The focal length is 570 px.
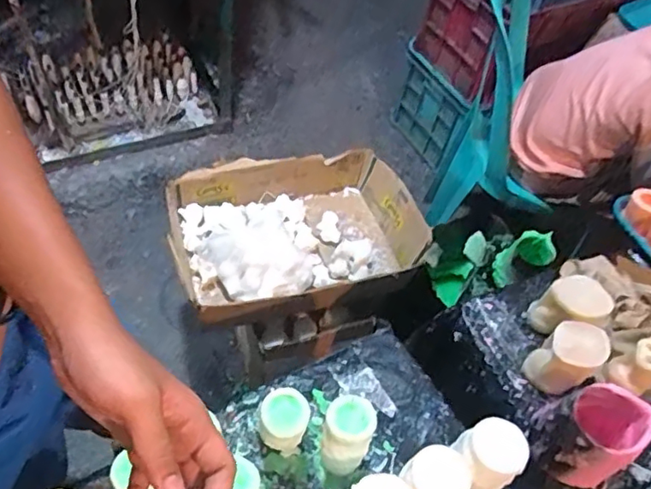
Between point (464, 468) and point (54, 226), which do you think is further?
point (464, 468)

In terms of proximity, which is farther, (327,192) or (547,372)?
(327,192)

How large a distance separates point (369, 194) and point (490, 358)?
24.83 inches

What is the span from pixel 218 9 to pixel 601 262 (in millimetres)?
1320

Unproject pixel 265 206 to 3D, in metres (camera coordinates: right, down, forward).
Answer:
(-0.134, -0.078, 1.237)

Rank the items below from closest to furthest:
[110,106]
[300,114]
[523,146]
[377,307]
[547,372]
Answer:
[547,372] → [377,307] → [523,146] → [110,106] → [300,114]

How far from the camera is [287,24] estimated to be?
205.8cm

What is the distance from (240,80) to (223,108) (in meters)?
0.105

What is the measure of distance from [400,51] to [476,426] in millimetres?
1487

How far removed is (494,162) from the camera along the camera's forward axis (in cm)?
136.8

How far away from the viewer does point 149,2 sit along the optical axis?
174.3 cm

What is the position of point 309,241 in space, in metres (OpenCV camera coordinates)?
(-0.041, -0.002, 1.271)

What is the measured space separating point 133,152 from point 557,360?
141.0 centimetres

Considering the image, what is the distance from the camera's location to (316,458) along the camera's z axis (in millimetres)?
644

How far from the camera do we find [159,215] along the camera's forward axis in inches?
64.38

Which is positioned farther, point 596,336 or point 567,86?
point 567,86

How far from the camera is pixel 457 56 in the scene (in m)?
1.629

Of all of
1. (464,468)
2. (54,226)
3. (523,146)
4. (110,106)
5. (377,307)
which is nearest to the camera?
(54,226)

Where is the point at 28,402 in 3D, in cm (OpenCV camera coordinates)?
(-28.2, 14.8, 50.2)

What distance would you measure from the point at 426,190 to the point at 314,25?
0.729 metres

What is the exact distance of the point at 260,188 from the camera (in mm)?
1275

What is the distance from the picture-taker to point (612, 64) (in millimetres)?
1187

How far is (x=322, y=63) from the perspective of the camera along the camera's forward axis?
79.63 inches
